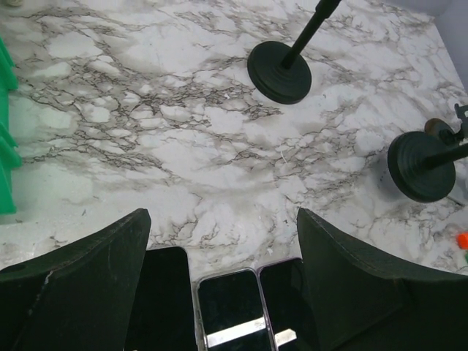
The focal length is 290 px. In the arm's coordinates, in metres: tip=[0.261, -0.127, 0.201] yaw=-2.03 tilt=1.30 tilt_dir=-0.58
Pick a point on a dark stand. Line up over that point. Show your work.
Dark stand: at (278, 69)
Where the gripper would land: (165, 258)
Error right in the image ~ 0.143 m
Error up in the image ~ 0.286 m
Image right, in the arm's axes = (cos(yaw), sin(yaw)) = (cos(-2.03), sin(-2.03)) = (-0.443, -0.896)
Image up, in the arm's axes = (-sin(yaw), cos(yaw)) = (0.896, -0.443)
Move = error right * image right + error up * image up = 0.143 * (-0.443, -0.896) + 0.286 * (0.896, -0.443) = (0.193, -0.255) m
Target = tip + move = (0.261, -0.127) + (0.193, -0.255) = (0.454, -0.382) m
Distance to move = sqrt(0.193**2 + (-0.255)**2) = 0.320 m
Lined up before the move (within 0.02 m)? 0.320 >= 0.02, so no
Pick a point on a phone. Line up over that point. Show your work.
Phone: at (229, 299)
Where the gripper would land: (165, 258)
Error right in the image ~ 0.072 m
Error up in the image ~ -0.040 m
Image right, in the arm's axes = (cos(yaw), sin(yaw)) = (cos(-2.03), sin(-2.03)) = (-0.443, -0.896)
Image up, in the arm's axes = (-sin(yaw), cos(yaw)) = (0.896, -0.443)
Move = error right * image right + error up * image up = 0.072 * (-0.443, -0.896) + (-0.040) * (0.896, -0.443) = (-0.068, -0.047) m
Target = tip + move = (0.261, -0.127) + (-0.068, -0.047) = (0.193, -0.174) m
Distance to move = sqrt((-0.068)**2 + (-0.047)**2) = 0.083 m
Lined up before the move (within 0.02 m)? 0.083 >= 0.02, so no
